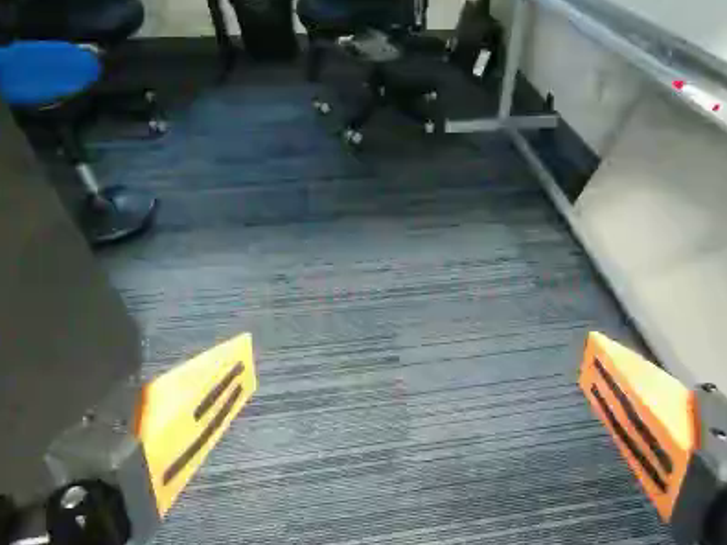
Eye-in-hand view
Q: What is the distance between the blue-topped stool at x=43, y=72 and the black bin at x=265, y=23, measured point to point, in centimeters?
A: 177.0cm
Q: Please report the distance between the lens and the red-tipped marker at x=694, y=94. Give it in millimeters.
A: 759mm
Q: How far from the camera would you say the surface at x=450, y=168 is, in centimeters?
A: 183.8cm
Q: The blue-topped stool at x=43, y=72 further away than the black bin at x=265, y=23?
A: no
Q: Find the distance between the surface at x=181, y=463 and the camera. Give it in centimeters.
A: 14.7cm
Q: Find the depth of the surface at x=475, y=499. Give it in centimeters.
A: 94.9cm
